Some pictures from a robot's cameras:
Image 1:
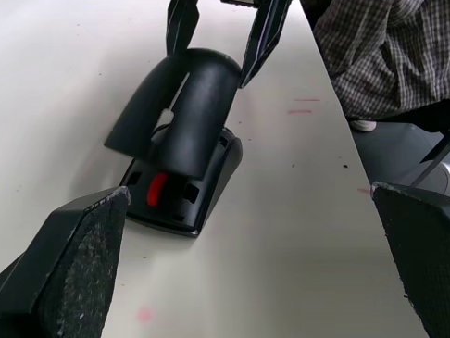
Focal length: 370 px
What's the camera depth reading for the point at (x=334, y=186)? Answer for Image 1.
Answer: around 240 mm
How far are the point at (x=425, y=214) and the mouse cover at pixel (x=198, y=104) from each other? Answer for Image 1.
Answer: around 147 mm
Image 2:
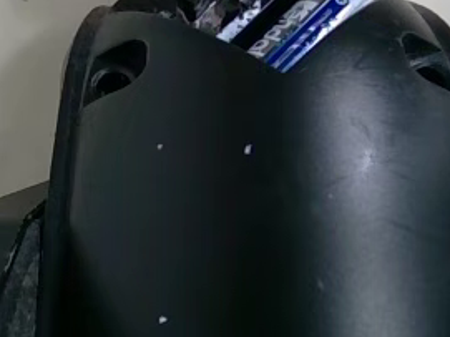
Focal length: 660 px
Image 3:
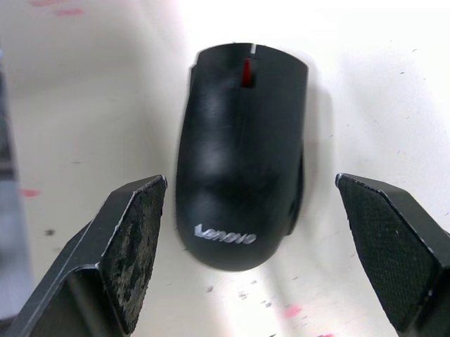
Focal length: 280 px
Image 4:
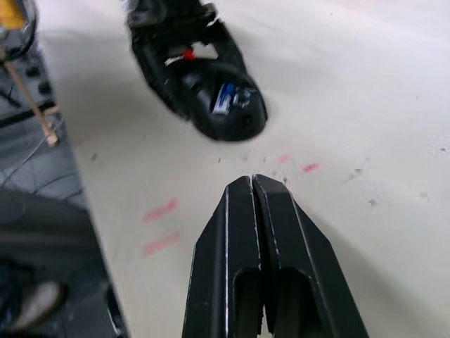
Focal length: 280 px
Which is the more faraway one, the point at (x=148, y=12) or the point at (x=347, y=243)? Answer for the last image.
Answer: the point at (x=148, y=12)
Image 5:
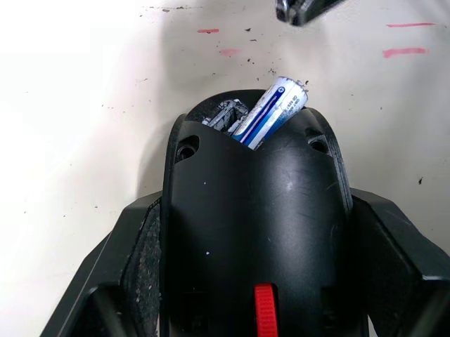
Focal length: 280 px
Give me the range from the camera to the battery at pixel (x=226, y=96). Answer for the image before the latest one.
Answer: around 198 mm
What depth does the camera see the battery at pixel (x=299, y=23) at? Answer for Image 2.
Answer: around 86 mm
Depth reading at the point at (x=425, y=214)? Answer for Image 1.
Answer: around 79 mm
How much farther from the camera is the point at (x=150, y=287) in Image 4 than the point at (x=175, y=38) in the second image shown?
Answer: 52 mm
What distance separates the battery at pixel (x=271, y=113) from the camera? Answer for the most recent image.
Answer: around 89 mm
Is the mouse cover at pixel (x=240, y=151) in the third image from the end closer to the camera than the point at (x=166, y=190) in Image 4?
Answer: yes
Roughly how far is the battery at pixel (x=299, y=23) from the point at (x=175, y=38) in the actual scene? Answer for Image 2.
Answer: around 17 mm
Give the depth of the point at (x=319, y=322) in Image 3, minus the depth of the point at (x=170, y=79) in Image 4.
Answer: -70 mm
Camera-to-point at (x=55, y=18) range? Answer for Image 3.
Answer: around 157 mm
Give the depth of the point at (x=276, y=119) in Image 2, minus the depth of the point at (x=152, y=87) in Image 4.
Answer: -138 mm
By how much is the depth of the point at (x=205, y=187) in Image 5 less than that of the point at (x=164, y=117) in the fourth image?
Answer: 145 mm
